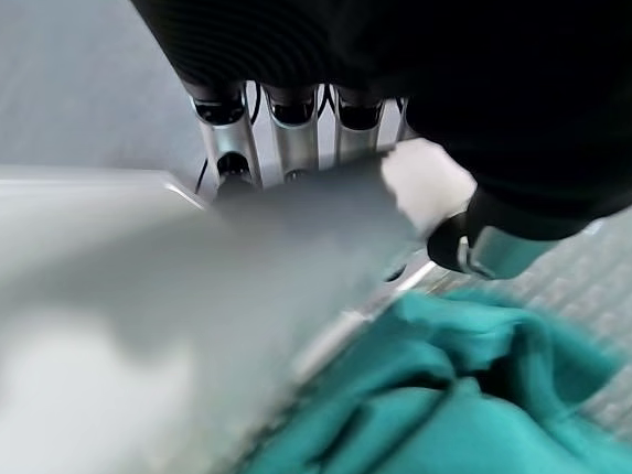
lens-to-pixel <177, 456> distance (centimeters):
10.6
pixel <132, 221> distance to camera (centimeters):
15.8
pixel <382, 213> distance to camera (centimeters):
13.0
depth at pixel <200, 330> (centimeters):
12.0
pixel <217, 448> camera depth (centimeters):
10.5
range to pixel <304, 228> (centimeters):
13.1
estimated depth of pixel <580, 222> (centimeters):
6.6
